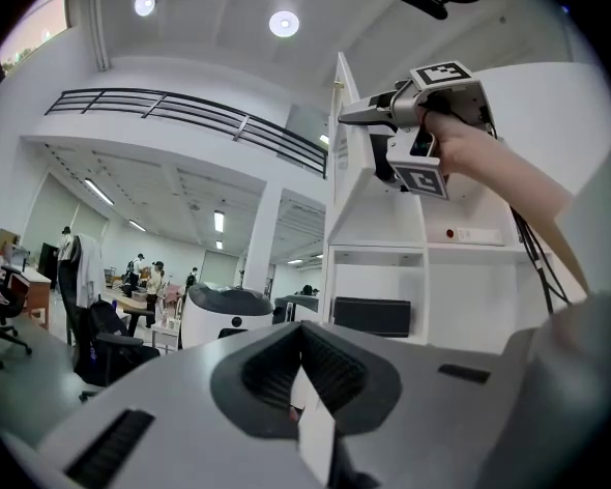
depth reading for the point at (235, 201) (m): 2.7
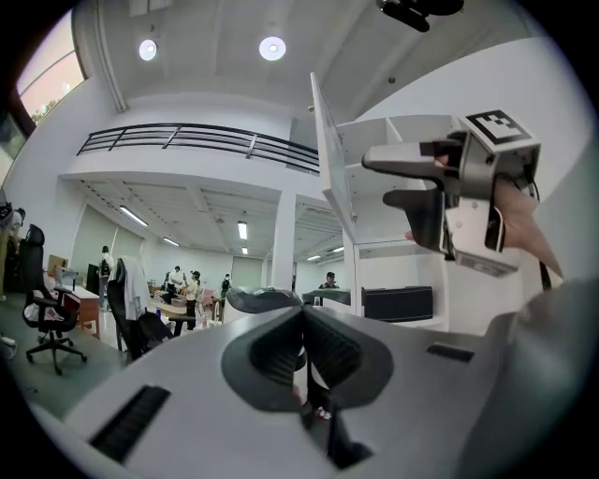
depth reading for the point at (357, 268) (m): 0.4
